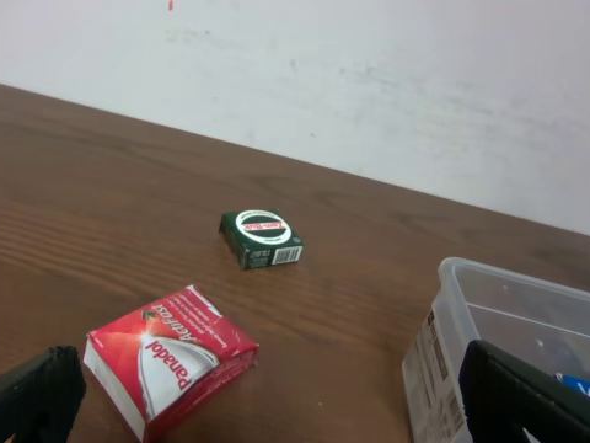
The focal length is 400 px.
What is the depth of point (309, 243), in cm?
43.7
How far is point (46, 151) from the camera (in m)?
0.475
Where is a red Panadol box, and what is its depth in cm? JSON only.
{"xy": [170, 351], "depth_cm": 24.1}
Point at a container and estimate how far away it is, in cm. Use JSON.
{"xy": [577, 332], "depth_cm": 29.6}
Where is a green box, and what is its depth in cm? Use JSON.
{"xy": [263, 240], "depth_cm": 37.5}
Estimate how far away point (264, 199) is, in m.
0.493
